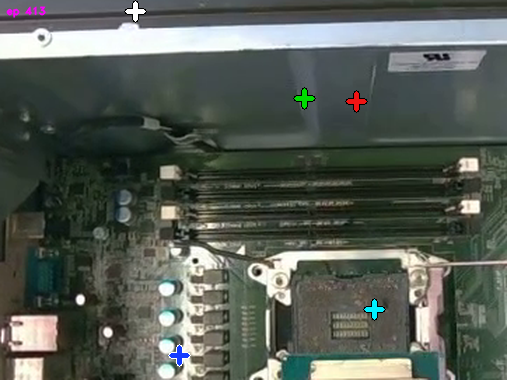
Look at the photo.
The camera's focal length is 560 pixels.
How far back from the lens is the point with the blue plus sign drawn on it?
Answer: 28.5 centimeters
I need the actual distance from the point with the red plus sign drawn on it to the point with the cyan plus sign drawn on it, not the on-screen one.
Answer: 10.9 centimeters
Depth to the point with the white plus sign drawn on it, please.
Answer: 15.0 centimeters
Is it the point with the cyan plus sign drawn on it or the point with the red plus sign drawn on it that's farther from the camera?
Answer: the point with the cyan plus sign drawn on it
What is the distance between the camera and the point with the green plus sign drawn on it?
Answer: 21.9 centimeters
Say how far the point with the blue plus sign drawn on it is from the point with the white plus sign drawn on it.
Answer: 18.7 centimeters
